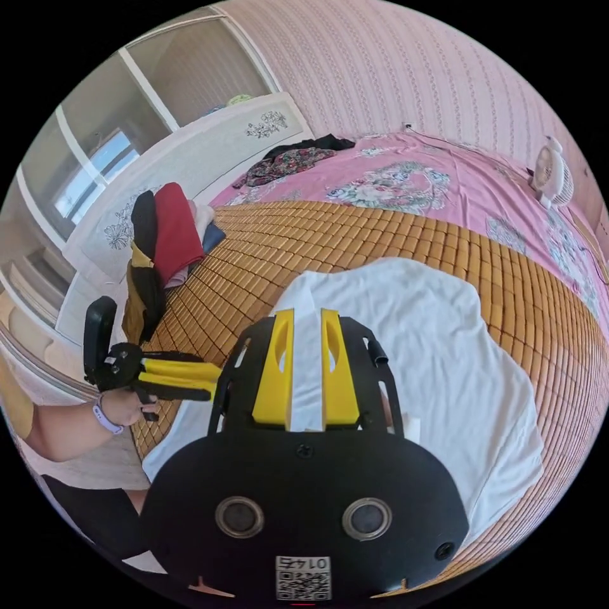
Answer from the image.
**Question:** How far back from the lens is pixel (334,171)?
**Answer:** 533 mm.

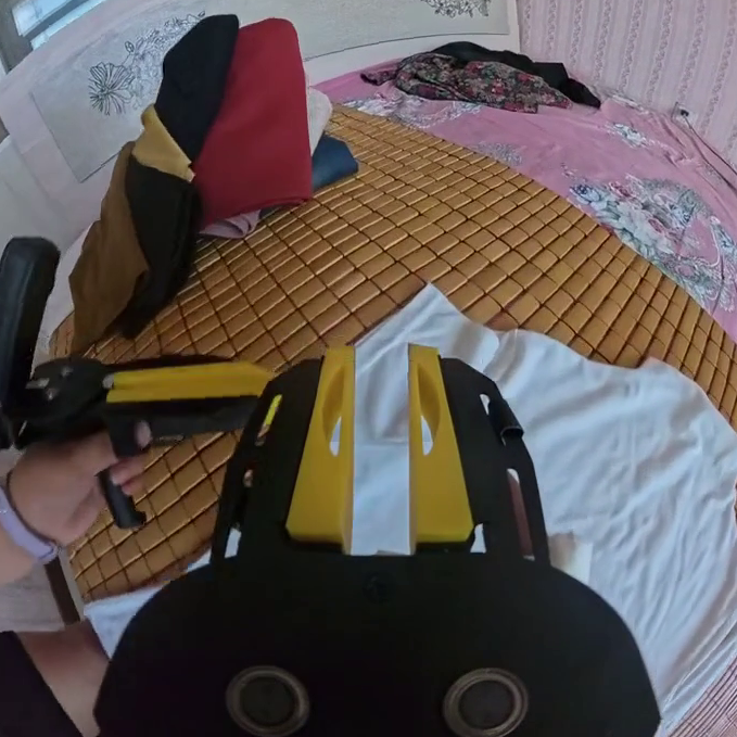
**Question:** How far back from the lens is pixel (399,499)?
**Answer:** 209 mm.

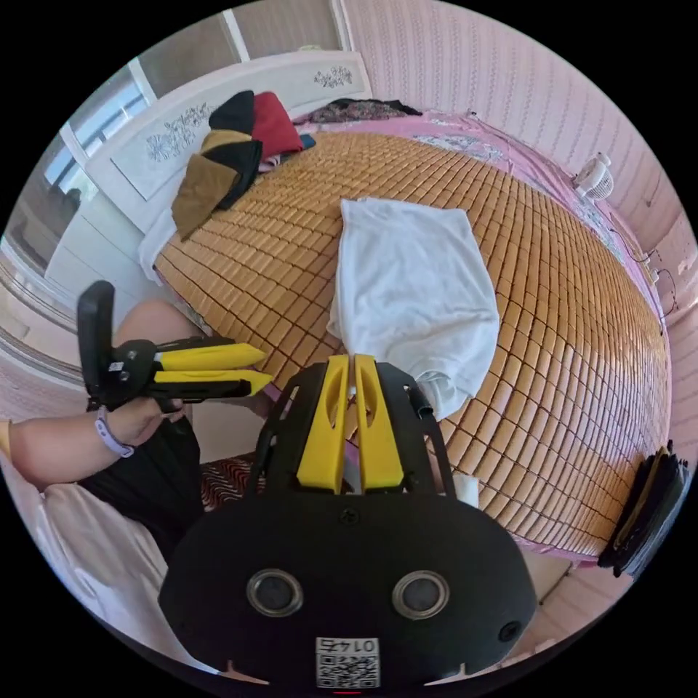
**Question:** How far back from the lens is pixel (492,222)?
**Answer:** 276 mm.

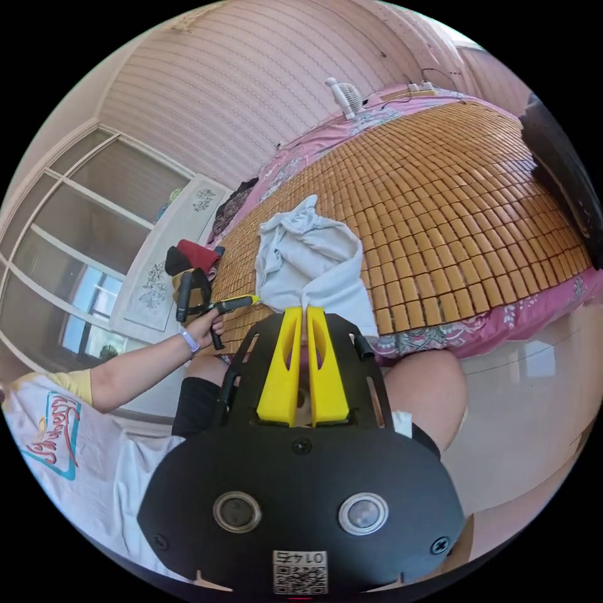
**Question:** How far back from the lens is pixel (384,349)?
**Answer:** 251 mm.

